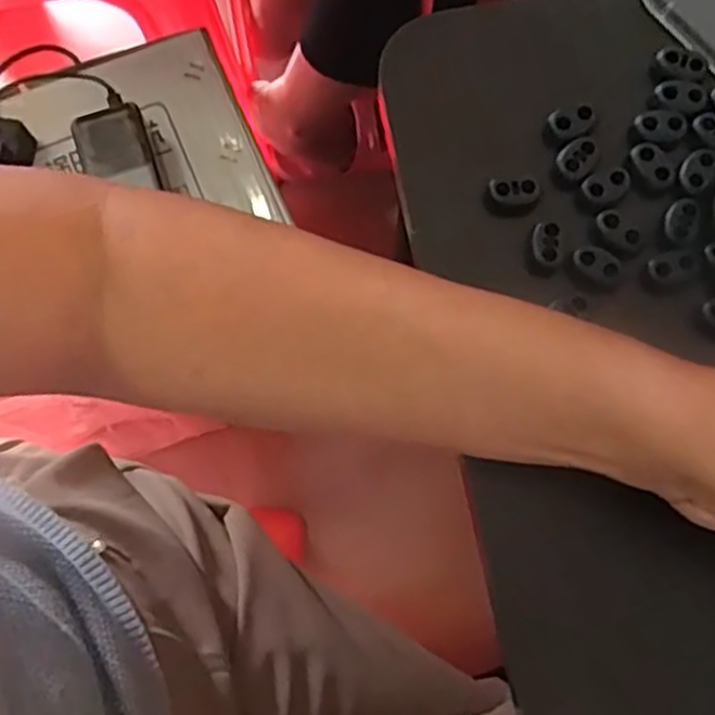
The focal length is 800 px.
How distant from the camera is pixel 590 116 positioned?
1.071 feet

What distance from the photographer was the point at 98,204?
26.3 cm

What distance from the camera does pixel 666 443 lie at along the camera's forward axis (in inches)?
9.30

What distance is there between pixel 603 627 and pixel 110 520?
251 millimetres

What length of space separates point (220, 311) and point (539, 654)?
197 mm

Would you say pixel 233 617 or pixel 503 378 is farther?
pixel 233 617

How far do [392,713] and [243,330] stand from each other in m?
0.29

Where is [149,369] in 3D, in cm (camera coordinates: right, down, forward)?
(-7.0, 0.4, 26.8)

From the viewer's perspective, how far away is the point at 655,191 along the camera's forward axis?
32.4 centimetres

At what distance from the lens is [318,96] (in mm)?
940

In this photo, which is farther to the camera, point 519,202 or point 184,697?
point 184,697

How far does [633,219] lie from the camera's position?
1.065 feet

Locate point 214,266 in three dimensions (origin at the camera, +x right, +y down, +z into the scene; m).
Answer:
(-0.047, -0.030, 0.259)

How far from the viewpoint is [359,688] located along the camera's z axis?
45.3 cm

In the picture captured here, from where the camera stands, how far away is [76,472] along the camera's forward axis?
0.43 meters

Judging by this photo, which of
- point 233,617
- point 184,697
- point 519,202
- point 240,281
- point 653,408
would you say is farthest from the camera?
point 233,617

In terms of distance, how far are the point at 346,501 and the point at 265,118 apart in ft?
1.78

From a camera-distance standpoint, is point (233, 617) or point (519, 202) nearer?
point (519, 202)

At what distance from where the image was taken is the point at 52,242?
0.808 feet

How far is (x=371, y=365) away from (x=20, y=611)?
0.17 m

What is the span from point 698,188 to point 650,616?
176mm

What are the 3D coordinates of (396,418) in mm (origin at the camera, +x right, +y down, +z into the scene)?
(13, 21, 273)

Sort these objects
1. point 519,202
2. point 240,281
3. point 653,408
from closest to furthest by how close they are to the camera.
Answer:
point 653,408 → point 240,281 → point 519,202
